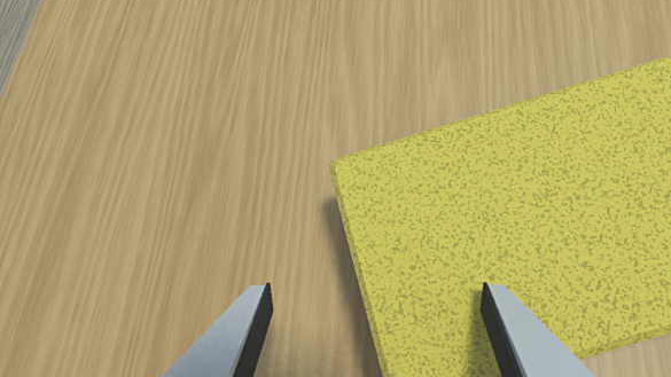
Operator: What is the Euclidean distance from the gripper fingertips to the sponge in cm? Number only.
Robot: 5.0
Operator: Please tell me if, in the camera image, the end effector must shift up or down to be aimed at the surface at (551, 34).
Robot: up
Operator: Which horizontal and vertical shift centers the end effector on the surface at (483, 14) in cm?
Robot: right by 4.6 / up by 6.3
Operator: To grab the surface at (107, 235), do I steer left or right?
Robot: left
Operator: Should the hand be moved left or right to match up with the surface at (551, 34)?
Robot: right
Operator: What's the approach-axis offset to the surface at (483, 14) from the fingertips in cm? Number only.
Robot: 10.7
